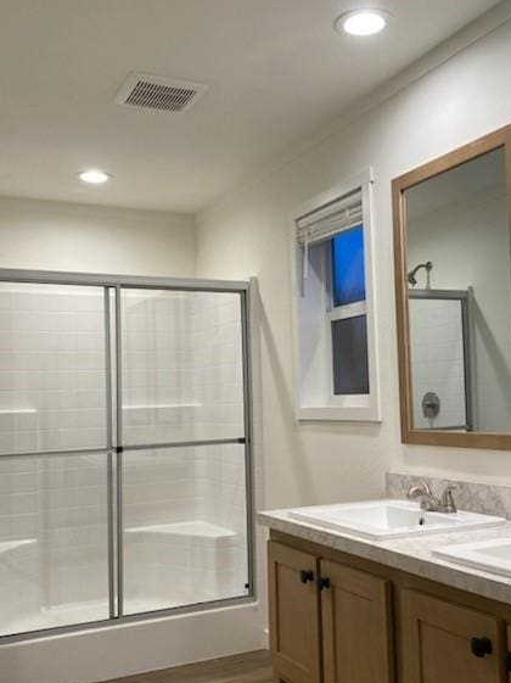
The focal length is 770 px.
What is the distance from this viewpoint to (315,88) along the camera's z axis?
317cm

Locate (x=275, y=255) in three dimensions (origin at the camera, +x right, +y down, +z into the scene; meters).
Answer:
(0.11, -0.45, 4.08)

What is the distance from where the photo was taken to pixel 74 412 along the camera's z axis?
12.9 feet

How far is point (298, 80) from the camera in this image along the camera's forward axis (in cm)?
310

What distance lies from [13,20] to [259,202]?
1.87 meters

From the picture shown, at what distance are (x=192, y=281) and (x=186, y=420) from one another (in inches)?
29.4

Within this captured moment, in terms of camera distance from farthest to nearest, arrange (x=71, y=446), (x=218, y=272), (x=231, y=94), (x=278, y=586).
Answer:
1. (x=218, y=272)
2. (x=71, y=446)
3. (x=231, y=94)
4. (x=278, y=586)

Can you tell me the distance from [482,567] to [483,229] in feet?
4.19

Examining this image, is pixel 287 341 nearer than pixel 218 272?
Yes

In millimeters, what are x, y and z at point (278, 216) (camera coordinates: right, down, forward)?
(118, -653, 4043)

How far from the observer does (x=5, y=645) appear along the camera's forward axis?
361cm

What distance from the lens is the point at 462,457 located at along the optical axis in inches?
105

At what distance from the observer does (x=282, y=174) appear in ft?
13.1

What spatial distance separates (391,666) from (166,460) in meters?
2.24

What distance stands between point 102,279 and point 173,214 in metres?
1.31

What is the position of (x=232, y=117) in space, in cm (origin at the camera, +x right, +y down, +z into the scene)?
(-10, -100, 347)

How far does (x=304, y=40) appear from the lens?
2766 millimetres

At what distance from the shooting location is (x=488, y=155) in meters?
2.59

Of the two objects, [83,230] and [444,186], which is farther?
[83,230]

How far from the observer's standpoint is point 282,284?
13.1 ft

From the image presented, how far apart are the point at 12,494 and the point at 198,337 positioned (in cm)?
124

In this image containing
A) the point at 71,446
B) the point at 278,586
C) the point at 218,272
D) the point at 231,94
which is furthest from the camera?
the point at 218,272

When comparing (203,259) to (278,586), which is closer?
(278,586)
